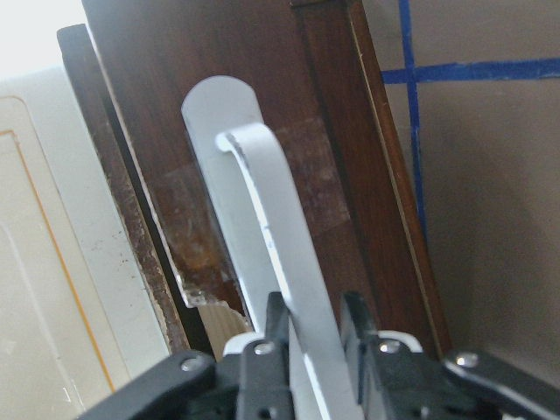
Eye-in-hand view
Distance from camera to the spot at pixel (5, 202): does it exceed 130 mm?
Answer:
yes
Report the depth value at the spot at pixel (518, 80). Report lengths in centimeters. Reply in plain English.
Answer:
The distance between the lens and the spot at pixel (518, 80) is 20.6 cm.
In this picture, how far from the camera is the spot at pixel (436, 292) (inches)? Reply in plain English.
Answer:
The spot at pixel (436, 292) appears at a camera distance of 12.8 in.
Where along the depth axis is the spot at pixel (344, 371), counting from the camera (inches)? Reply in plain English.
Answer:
From where the picture was taken, the spot at pixel (344, 371) is about 5.5 in away.
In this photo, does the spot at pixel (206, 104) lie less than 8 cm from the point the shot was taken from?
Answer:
no
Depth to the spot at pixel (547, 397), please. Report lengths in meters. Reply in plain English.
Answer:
The camera is separated from the spot at pixel (547, 397) by 0.088 m.
